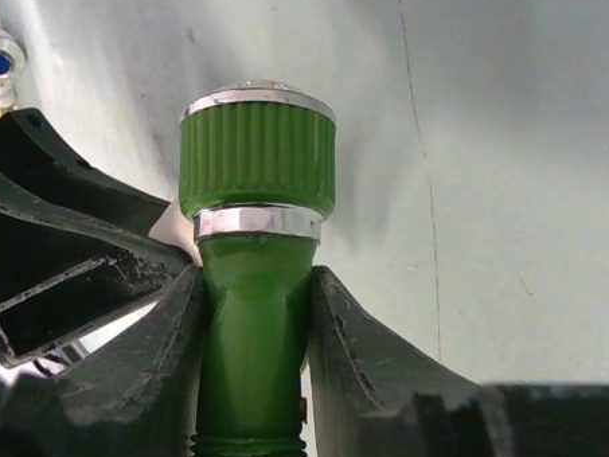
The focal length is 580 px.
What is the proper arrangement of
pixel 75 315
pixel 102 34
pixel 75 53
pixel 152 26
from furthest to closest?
pixel 75 53, pixel 102 34, pixel 152 26, pixel 75 315

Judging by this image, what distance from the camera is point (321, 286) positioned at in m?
0.12

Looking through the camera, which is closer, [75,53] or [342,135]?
[342,135]

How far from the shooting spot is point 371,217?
7.39 inches

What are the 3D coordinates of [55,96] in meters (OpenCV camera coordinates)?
(-0.176, -0.093, 0.392)

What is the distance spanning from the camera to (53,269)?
215mm

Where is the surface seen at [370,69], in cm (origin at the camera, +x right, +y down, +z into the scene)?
(1.9, -4.6, 16.6)

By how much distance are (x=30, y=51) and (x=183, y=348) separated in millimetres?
390

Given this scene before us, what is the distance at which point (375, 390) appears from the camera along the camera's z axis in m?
0.07

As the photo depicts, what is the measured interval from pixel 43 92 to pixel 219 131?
344 millimetres

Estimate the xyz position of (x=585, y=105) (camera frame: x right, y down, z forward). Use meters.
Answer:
(0.059, -0.026, 0.125)

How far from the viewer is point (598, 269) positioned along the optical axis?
0.447 ft

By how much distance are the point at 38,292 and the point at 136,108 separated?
12.0cm

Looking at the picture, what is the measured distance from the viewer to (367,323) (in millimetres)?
104

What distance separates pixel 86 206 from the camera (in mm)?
251

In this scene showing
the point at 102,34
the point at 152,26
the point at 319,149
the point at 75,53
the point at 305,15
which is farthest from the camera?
the point at 75,53

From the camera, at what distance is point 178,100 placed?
0.851 ft

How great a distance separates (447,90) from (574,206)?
0.04 metres

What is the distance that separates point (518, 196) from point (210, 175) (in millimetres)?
75

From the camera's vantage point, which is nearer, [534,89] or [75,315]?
[534,89]

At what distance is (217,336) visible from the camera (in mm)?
116

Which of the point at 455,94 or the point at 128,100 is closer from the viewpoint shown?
the point at 455,94

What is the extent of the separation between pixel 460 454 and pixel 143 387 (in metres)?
0.05
